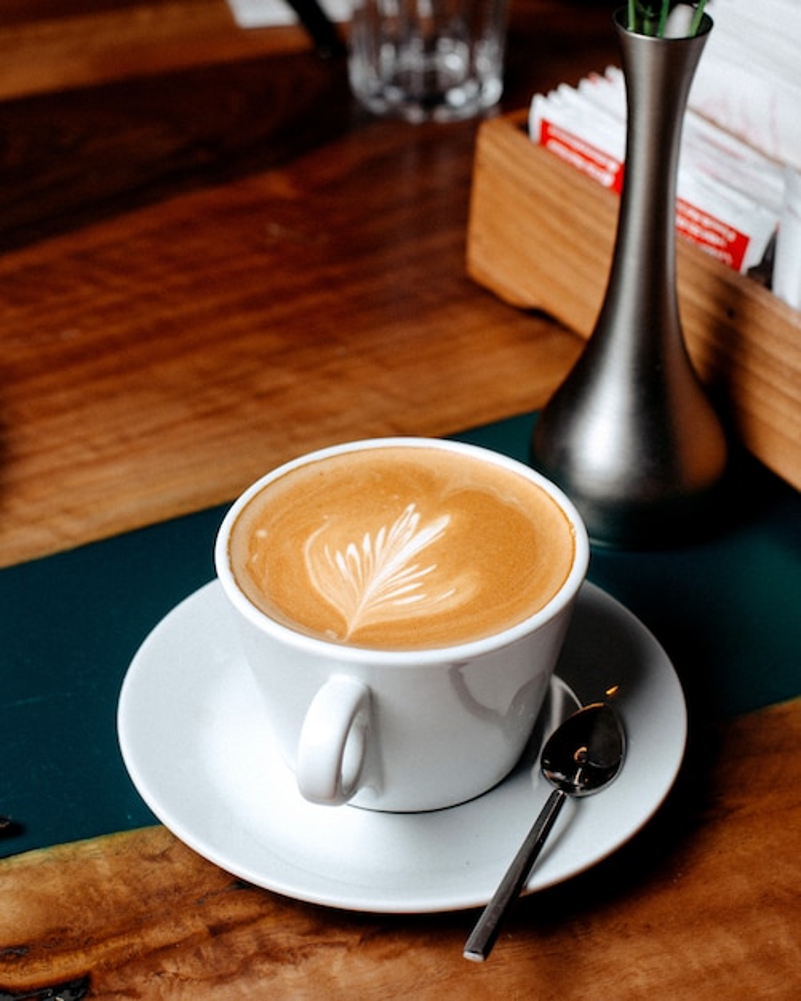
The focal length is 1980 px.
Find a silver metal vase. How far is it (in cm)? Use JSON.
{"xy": [637, 341], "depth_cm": 62.6}
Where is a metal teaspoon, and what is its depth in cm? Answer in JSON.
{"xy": [569, 776], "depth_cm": 52.7}
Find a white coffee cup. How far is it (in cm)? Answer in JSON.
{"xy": [432, 681], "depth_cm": 50.0}
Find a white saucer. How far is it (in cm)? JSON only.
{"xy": [358, 846], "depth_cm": 51.7}
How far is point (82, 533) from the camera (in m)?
0.65
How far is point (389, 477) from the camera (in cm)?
56.7
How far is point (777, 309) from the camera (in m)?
0.64
